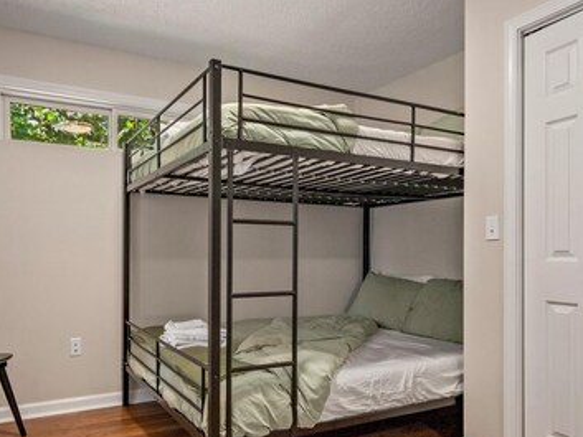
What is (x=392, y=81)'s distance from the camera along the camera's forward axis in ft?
13.5

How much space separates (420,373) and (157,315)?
5.78 ft

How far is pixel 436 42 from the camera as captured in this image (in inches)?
134

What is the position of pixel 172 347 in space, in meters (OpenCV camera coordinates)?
(-0.57, 0.62, 2.29)

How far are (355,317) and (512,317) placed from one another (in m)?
1.35

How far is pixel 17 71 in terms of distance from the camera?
300 centimetres

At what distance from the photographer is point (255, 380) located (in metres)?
2.05

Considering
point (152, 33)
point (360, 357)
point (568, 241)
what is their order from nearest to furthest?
point (568, 241) < point (360, 357) < point (152, 33)

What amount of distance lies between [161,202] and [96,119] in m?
0.70

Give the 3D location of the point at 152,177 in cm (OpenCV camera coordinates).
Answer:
(-74, -21, 259)

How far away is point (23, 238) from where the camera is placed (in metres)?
2.91

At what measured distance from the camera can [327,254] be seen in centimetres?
400

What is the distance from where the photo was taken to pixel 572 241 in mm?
2171

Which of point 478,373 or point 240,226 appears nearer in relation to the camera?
point 478,373

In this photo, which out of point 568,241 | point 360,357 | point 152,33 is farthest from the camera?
point 152,33

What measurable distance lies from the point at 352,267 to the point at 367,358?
5.15ft

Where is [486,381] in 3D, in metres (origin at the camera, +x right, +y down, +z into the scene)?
(0.94, 0.81, 2.44)

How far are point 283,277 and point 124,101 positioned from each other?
1.69 m

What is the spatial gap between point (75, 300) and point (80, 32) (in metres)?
1.66

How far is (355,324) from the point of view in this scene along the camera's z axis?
10.6 ft

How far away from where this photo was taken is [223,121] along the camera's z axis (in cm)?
209

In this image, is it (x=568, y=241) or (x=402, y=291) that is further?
(x=402, y=291)

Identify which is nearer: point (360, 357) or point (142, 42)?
point (360, 357)
